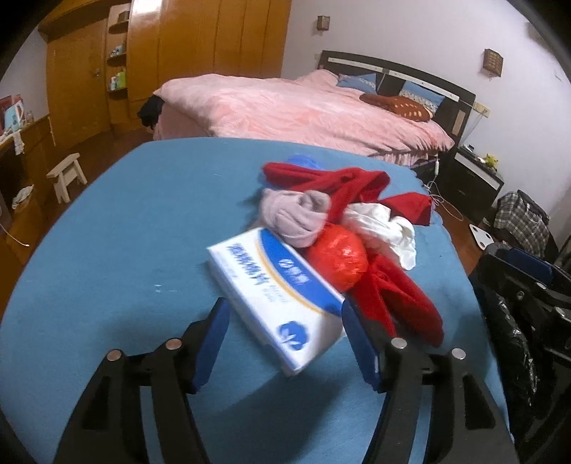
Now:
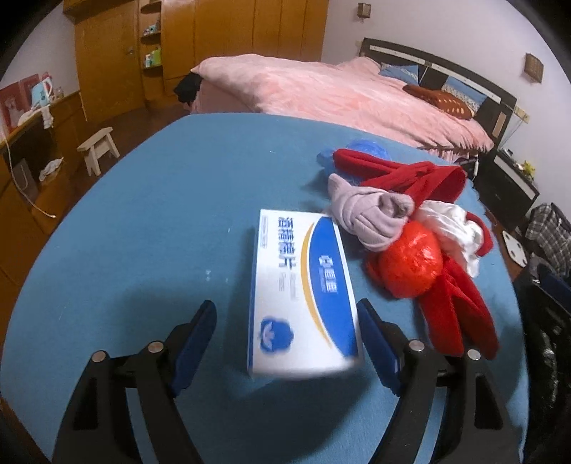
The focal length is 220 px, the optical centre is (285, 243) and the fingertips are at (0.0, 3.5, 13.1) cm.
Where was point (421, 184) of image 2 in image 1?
[345, 189]
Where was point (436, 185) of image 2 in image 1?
[360, 189]
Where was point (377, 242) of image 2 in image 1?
[298, 234]
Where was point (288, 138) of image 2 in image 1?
[236, 160]
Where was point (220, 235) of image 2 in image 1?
[178, 258]
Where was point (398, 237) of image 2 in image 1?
[318, 234]
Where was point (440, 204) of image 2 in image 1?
[363, 205]
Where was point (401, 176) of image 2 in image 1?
[326, 183]
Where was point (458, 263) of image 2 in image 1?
[389, 259]
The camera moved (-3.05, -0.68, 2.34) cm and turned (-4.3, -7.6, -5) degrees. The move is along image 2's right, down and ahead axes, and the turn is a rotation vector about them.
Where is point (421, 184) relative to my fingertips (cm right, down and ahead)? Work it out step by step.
In image 1: (345, 189)
Lens distortion: too large to triangulate
Estimated depth ~ 14.6 cm
Right of the camera ~ 10.9 cm
Down from the camera ~ -4.7 cm
From the fingertips = (right, down, depth) - fingertips = (10.9, -4.7, 14.6) - (0.0, 3.5, 13.1) = (10.9, -8.2, 1.5) cm
Would the fingertips close on that exact spot? no
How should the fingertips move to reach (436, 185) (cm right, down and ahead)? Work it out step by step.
In image 1: (360, 189)
Lens distortion: too large to triangulate
Estimated depth ~ 14.0 cm
Right of the camera ~ 12.1 cm
Down from the camera ~ -4.6 cm
From the fingertips = (right, down, depth) - fingertips = (12.1, -4.6, 14.0) - (0.0, 3.5, 13.1) = (12.1, -8.1, 0.9) cm
Would the fingertips close on that exact spot? no
